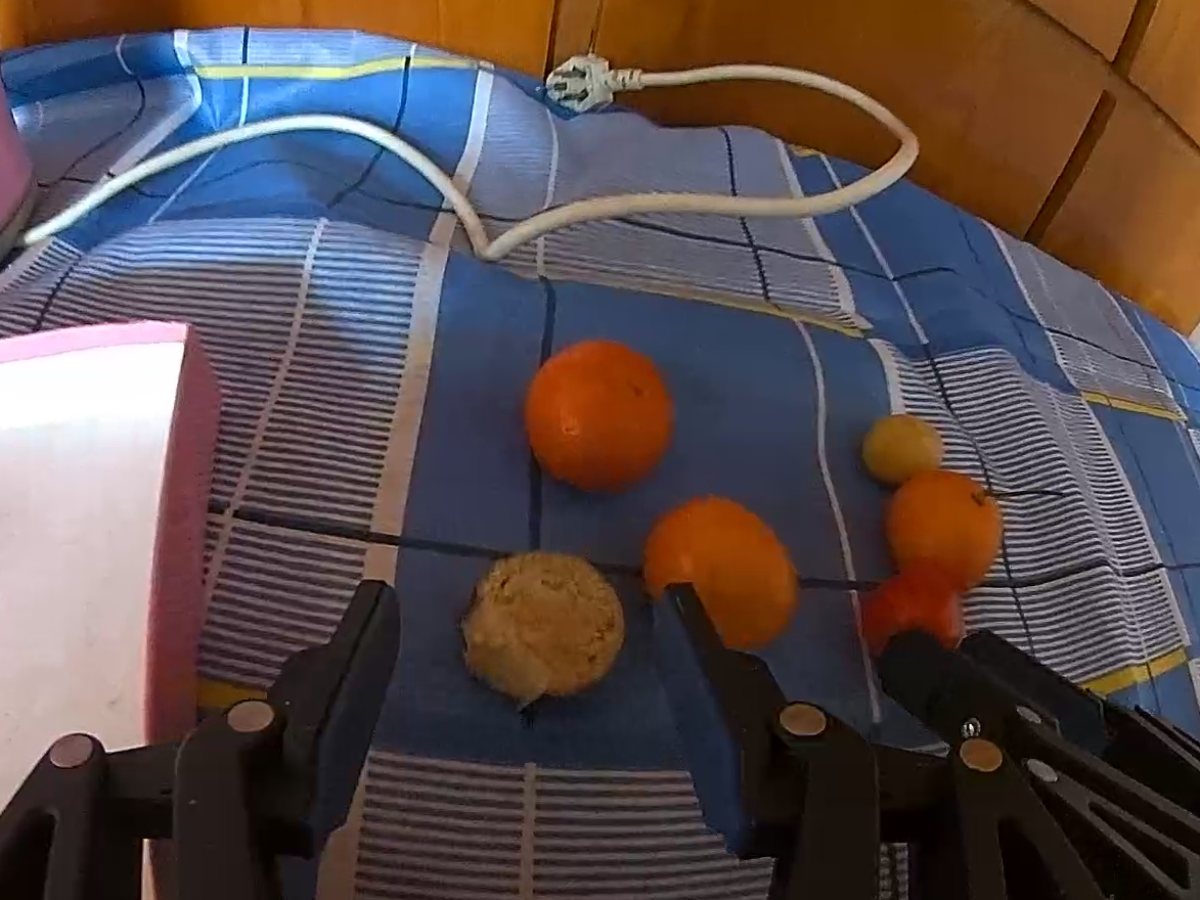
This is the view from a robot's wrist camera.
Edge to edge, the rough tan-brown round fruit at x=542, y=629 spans 0.03 metres.
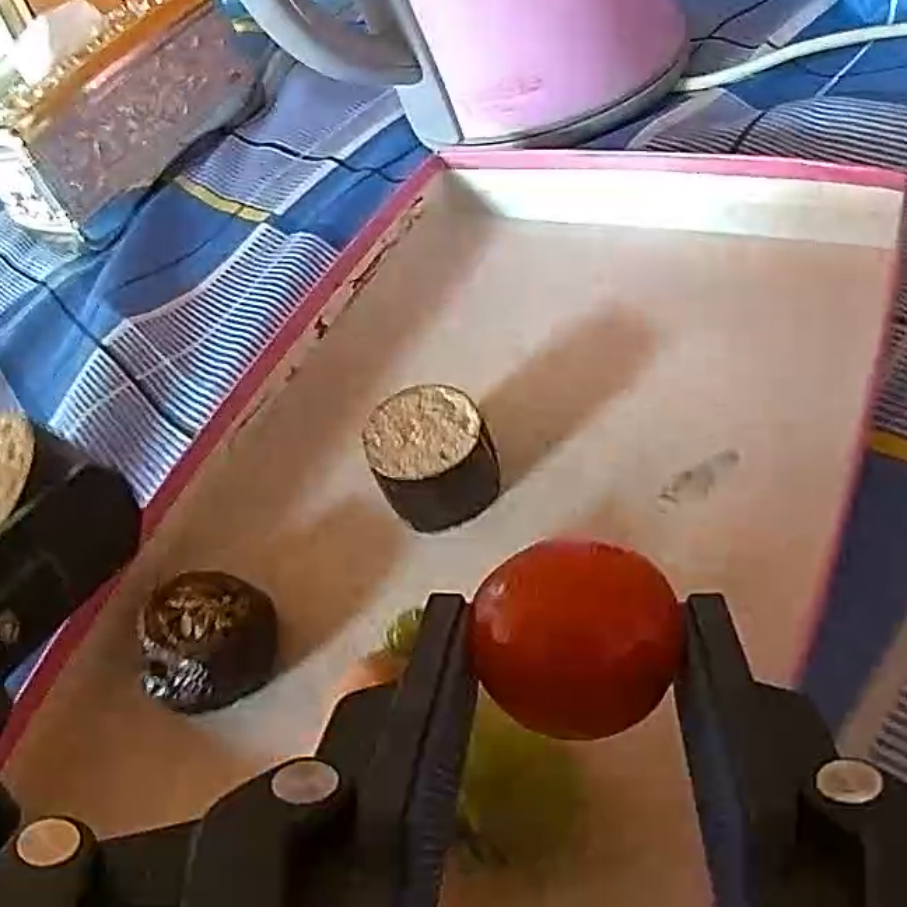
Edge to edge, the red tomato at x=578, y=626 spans 0.03 metres.
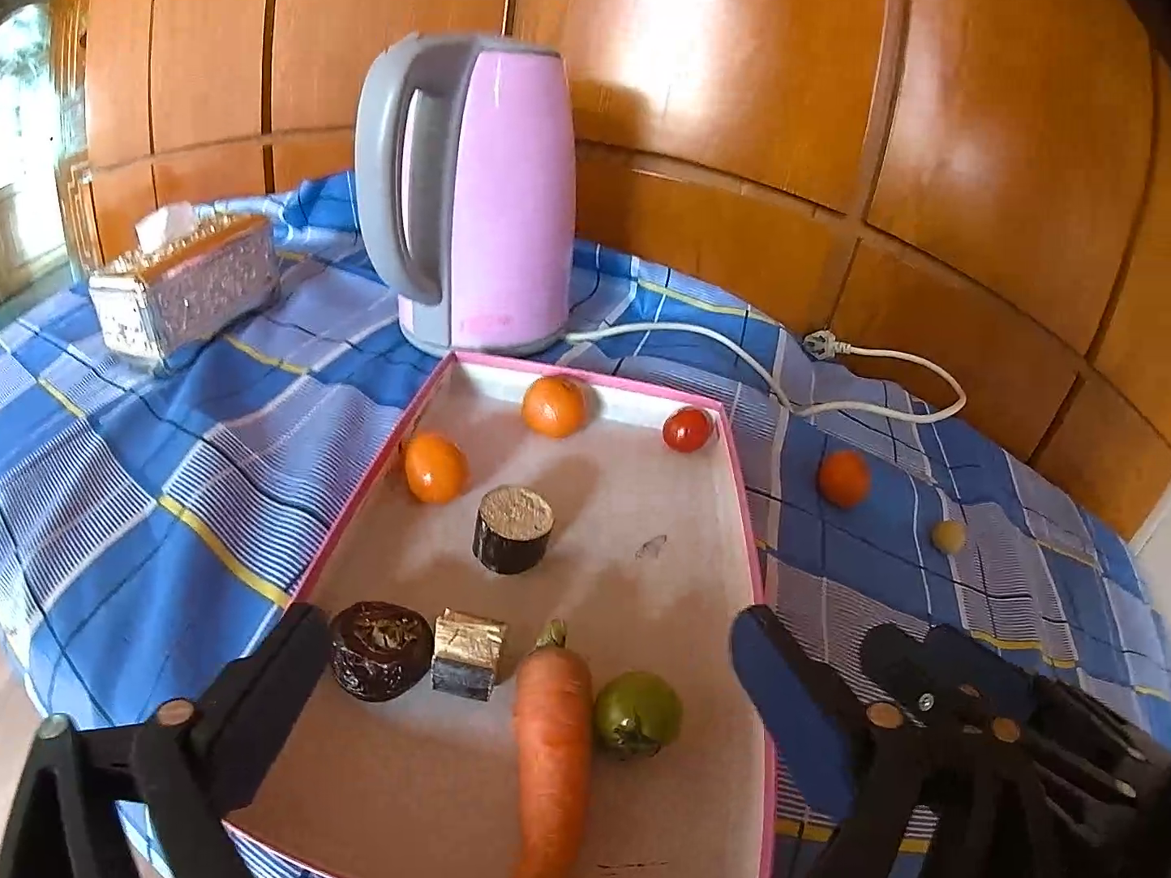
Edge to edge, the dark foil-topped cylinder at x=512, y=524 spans 0.03 metres.
